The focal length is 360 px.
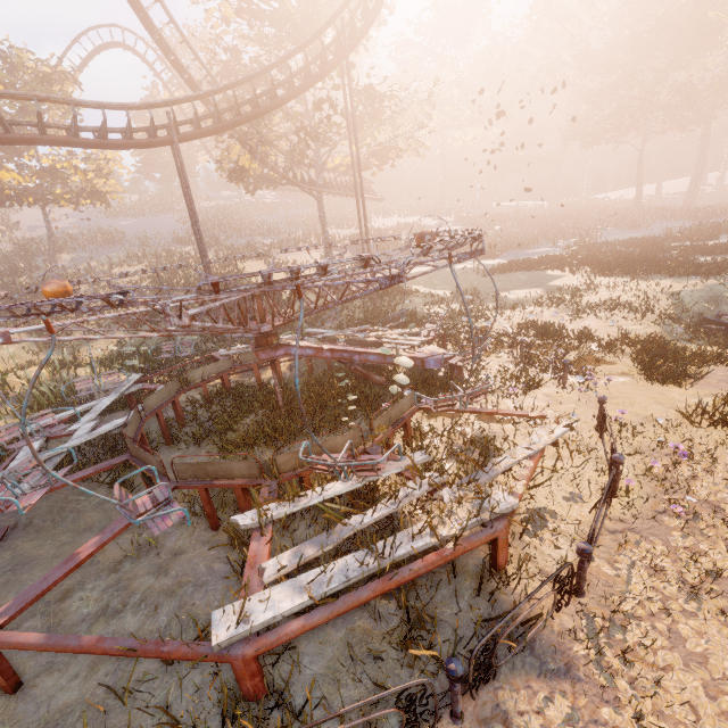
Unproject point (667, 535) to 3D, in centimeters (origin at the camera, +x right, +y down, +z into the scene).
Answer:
(405, 229, 486)

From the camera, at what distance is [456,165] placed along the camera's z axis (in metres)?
78.7

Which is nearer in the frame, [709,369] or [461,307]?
[709,369]

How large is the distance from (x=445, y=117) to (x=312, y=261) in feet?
101

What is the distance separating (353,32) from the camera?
15664mm

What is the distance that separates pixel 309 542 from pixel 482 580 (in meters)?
2.18

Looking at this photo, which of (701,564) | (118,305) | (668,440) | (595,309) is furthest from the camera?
(595,309)

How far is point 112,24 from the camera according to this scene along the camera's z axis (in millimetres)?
36250

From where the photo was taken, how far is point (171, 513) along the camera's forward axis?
452 centimetres

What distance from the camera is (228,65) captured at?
85.7 ft

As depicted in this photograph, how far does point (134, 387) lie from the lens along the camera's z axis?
1100 centimetres

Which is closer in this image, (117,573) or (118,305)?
(118,305)

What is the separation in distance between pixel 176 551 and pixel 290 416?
3.52m

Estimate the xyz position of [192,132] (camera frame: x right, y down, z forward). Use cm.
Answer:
(-705, -953, 1499)

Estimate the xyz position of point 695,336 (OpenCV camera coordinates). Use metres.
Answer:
(10.36, -0.87, 11.38)

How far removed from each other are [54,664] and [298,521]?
3.33m

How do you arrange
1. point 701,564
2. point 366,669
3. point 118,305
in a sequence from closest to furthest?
point 118,305, point 366,669, point 701,564

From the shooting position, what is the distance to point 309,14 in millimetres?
21906

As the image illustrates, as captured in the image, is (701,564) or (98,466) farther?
(98,466)

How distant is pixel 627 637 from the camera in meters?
3.77

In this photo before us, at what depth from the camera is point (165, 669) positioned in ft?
13.6

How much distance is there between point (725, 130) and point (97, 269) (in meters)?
96.9

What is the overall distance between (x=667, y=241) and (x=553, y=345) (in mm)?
21653
